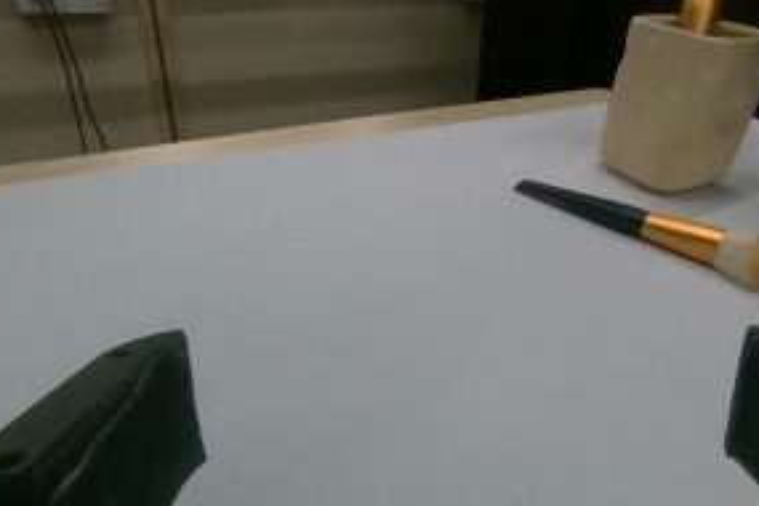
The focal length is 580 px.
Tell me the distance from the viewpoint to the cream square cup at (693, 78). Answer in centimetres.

37.3 centimetres

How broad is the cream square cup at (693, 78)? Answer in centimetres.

9.8 centimetres

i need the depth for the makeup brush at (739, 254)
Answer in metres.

0.322 metres

